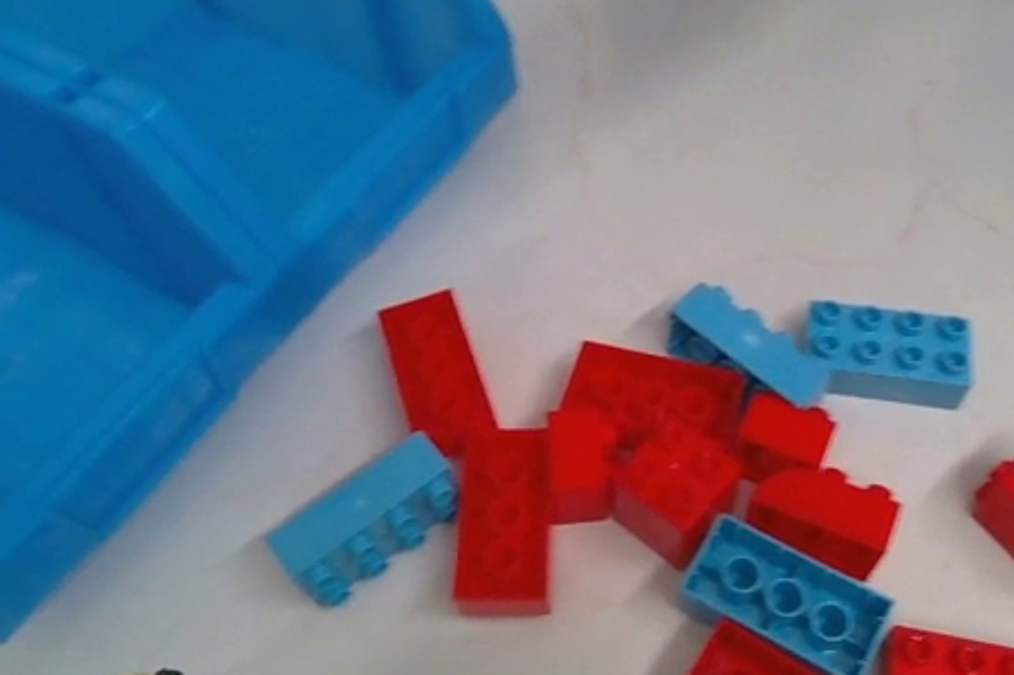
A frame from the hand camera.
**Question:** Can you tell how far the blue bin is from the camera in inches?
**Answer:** 18.0 in.

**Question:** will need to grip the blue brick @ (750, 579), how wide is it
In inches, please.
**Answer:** 1.2 in.

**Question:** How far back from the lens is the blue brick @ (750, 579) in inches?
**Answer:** 11.8 in.

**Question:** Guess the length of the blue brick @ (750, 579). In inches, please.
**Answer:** 2.5 in.

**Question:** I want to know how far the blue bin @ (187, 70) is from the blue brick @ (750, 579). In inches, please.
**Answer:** 15.3 in.

